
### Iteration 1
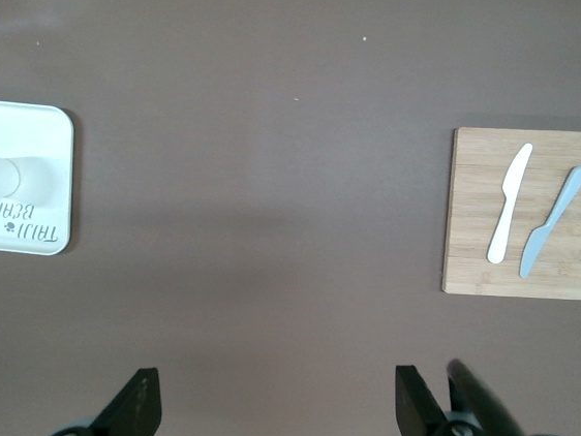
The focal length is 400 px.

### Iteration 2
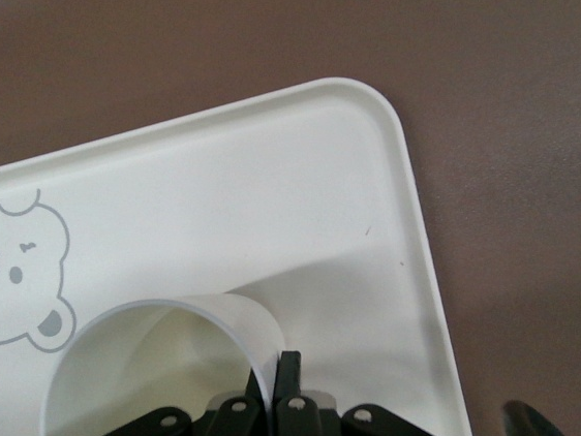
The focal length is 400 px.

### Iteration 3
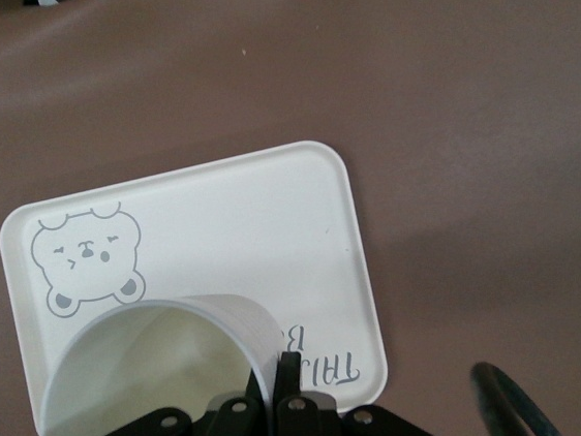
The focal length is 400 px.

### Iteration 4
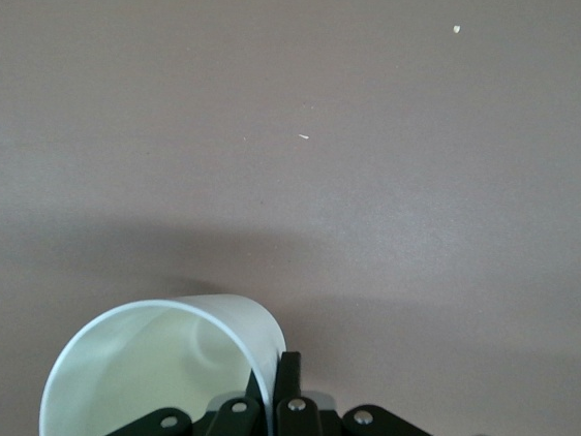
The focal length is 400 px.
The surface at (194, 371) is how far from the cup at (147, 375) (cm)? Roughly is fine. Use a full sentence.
The real-world distance between the cup at (147, 375) and the surface at (194, 371) is approximately 3 centimetres.

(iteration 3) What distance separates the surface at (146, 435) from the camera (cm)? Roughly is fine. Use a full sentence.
Along the camera's viewing axis, the surface at (146, 435) is 10 centimetres out.

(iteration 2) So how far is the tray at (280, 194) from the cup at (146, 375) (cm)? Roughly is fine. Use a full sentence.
Measured in 3D, the distance from the tray at (280, 194) to the cup at (146, 375) is 11 centimetres.

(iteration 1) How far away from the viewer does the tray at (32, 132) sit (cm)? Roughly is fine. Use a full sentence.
From where the picture was taken, the tray at (32, 132) is about 60 centimetres away.

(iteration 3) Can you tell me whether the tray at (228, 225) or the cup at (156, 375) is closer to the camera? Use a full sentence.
Comparing the tray at (228, 225) and the cup at (156, 375), the smaller distance from the camera belongs to the cup.

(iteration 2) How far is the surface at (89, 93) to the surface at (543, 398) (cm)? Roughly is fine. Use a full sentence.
The direct distance between the surface at (89, 93) and the surface at (543, 398) works out to 28 centimetres.

